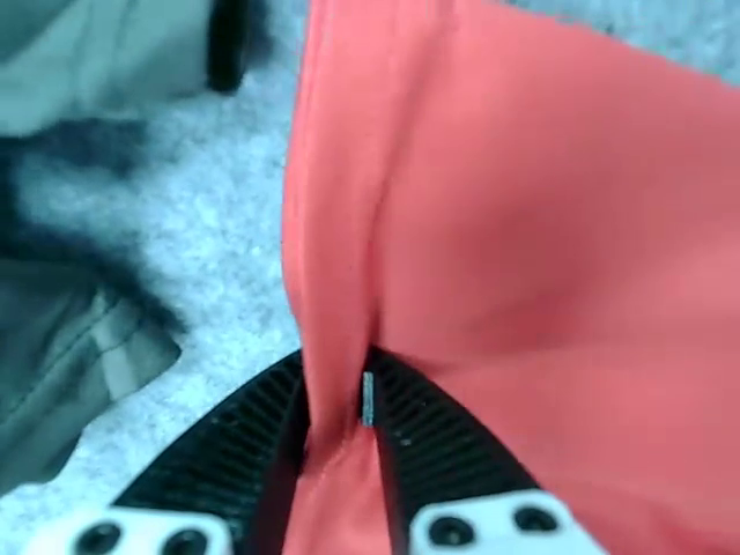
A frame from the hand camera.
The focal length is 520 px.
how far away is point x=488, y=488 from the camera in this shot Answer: 79 millimetres.
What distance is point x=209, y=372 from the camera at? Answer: 129 millimetres.
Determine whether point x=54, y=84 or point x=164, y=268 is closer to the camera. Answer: Point x=54, y=84.
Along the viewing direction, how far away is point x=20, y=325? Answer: 96 millimetres.
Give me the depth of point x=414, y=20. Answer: 86 millimetres.
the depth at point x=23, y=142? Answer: 101 millimetres.
